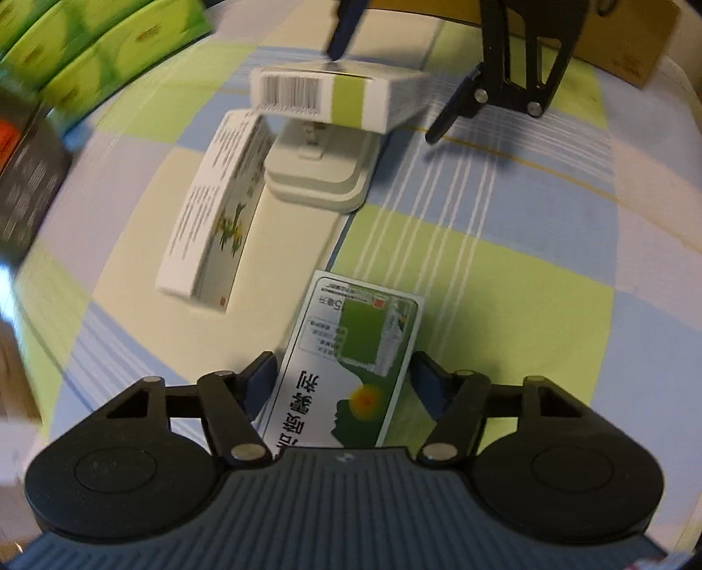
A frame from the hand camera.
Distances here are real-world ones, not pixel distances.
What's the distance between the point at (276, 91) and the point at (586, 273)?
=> 20.0 centimetres
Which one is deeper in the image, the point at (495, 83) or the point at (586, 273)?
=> the point at (586, 273)
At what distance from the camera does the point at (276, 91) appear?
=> 13.3 centimetres
